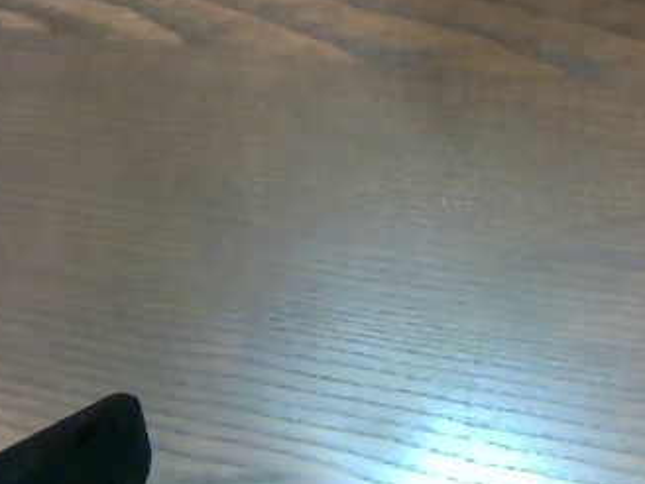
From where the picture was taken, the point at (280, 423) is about 11.4 in away.
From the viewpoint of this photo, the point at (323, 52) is 10.6 in away.
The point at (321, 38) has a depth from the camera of 10.6 in.
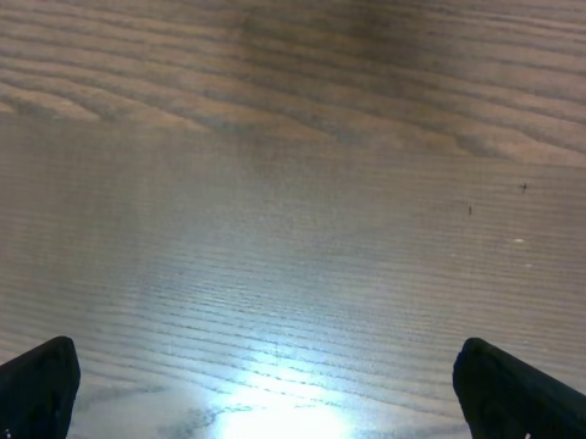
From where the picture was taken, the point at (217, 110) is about 10.4 in away.
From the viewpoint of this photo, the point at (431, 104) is 10.5 in away.
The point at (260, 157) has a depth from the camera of 10.5 in.
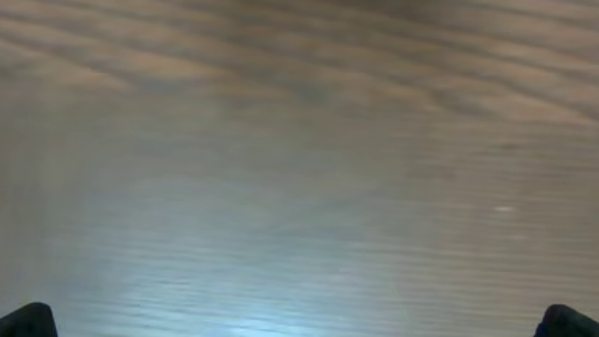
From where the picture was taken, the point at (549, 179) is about 11.6 in away.
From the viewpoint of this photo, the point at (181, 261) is 10.9 in away.
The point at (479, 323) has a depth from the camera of 11.5 in.
